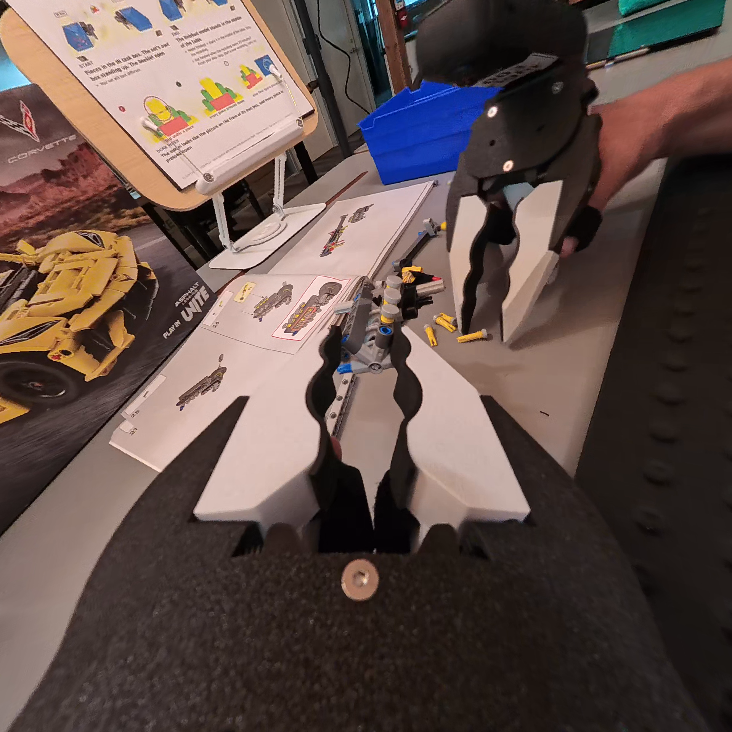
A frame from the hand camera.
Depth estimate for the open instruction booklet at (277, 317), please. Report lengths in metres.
Its depth is about 0.356 m.
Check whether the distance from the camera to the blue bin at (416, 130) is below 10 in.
no
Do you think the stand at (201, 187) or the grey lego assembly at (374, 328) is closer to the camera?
Closer: the grey lego assembly
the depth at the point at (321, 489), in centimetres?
Depth: 7.1 cm.
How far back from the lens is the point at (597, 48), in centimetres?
About 70.9 cm from the camera.
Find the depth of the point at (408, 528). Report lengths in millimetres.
It's 168 mm away.
